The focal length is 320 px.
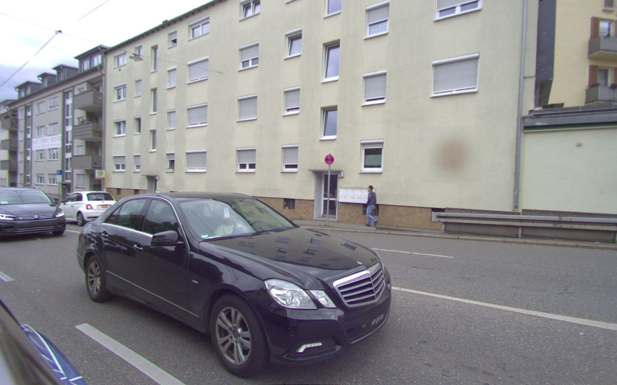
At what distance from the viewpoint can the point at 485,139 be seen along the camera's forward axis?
37.7 ft

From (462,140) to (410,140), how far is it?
1920mm

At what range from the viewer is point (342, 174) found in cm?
1467

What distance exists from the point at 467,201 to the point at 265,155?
10.2m

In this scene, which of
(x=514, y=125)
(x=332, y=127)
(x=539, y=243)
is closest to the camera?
(x=539, y=243)

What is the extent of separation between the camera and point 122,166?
2763 cm

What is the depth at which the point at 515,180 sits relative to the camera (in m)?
11.0

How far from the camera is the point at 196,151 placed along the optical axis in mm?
20907

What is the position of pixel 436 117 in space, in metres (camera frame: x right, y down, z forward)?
(5.13, -2.78, 12.42)

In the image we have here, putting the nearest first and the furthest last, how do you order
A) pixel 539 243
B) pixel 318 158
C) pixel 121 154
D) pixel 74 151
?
pixel 539 243 < pixel 318 158 < pixel 121 154 < pixel 74 151

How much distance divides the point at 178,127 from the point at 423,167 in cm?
1680

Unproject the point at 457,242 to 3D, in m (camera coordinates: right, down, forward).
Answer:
(4.35, 1.40, 9.07)

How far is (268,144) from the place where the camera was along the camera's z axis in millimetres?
17361

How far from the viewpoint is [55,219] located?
33.3ft

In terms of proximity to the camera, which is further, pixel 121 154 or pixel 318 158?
pixel 121 154

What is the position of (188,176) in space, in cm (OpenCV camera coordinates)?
(-770, -96, 2145)

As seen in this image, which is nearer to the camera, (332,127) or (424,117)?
(424,117)

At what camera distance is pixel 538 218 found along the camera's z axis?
9.09 meters

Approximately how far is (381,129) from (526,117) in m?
5.10

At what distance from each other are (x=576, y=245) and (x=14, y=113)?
204ft

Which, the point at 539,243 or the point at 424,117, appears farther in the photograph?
the point at 424,117

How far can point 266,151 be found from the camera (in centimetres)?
1743

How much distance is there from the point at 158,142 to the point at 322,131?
13932mm
